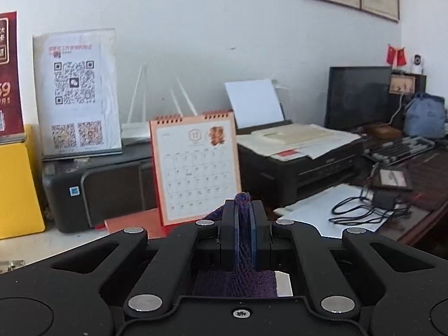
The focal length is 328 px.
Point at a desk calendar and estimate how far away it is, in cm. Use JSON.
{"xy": [195, 165], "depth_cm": 63.3}
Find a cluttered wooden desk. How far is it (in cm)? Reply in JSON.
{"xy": [432, 172], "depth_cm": 107.4}
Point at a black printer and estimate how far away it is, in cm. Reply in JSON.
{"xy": [96, 190], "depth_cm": 68.4}
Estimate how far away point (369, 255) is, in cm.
7.4
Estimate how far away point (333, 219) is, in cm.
78.1
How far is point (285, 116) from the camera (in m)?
1.281
